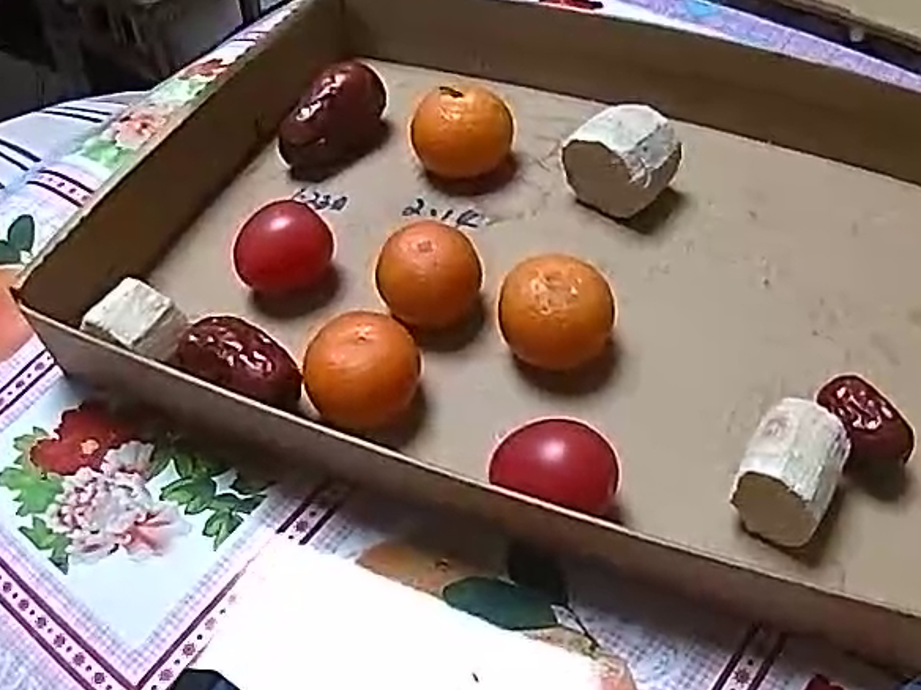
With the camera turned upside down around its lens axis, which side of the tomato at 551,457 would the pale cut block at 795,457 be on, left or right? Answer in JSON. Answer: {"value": "left"}
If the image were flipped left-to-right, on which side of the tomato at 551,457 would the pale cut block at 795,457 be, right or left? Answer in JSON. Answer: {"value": "left"}
